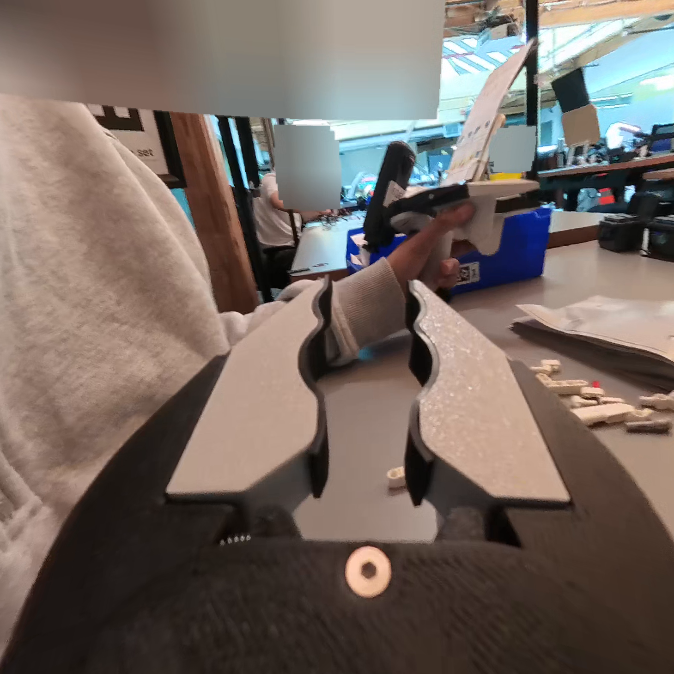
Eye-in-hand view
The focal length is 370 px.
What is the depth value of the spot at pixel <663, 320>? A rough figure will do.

306 millimeters

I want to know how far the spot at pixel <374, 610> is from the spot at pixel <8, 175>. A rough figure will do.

284 millimeters

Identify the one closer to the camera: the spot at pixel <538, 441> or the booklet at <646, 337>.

the spot at pixel <538, 441>

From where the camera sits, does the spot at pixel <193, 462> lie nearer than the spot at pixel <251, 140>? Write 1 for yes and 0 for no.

1

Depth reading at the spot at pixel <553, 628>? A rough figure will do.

45 millimeters

